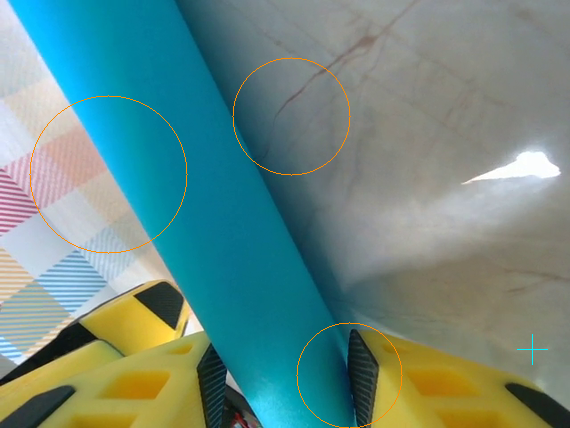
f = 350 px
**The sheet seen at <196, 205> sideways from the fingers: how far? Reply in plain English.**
Maybe 1.7 centimeters left.

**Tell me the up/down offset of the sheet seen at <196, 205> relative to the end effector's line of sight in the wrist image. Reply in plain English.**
A correction of 4.6 centimeters up.

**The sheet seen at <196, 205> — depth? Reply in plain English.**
Maybe 6.5 centimeters.

